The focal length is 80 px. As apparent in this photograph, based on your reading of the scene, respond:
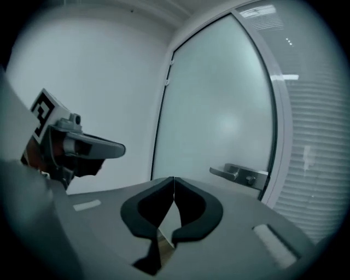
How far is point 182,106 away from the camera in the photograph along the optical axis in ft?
1.833

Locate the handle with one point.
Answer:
(240, 175)

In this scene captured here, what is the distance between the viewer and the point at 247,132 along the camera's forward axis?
0.803 feet

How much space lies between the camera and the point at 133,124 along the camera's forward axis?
2.597 feet

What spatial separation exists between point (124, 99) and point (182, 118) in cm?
65.0

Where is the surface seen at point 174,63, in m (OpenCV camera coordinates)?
(-0.012, -0.853, 0.746)

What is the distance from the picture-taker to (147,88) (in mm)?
813

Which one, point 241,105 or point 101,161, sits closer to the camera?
point 101,161

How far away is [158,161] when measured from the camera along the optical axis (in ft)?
2.430

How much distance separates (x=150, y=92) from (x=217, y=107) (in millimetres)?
774

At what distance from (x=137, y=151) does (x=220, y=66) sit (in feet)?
3.207

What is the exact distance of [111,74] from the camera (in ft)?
2.023

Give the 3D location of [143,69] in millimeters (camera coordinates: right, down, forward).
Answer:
(-374, -803, 757)

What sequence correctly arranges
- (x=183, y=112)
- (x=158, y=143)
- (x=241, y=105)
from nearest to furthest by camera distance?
(x=241, y=105) < (x=183, y=112) < (x=158, y=143)

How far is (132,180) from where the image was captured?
819mm

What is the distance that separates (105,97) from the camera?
0.628 m

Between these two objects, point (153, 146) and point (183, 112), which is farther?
point (153, 146)

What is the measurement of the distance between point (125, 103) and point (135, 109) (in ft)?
0.410
